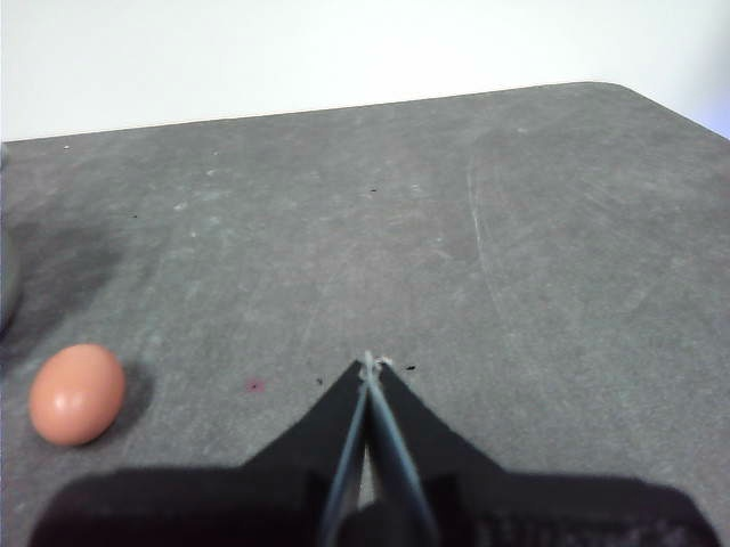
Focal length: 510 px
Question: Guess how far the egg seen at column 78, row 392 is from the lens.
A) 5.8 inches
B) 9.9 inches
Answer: B) 9.9 inches

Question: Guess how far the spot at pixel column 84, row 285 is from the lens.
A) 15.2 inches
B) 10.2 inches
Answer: A) 15.2 inches

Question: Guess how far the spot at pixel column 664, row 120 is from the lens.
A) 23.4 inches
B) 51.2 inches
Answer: A) 23.4 inches

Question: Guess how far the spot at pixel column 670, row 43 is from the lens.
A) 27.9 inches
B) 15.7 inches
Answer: A) 27.9 inches

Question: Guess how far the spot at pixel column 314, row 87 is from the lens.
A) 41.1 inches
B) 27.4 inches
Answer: B) 27.4 inches

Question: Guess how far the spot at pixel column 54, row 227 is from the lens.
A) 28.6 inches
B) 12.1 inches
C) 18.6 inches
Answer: C) 18.6 inches

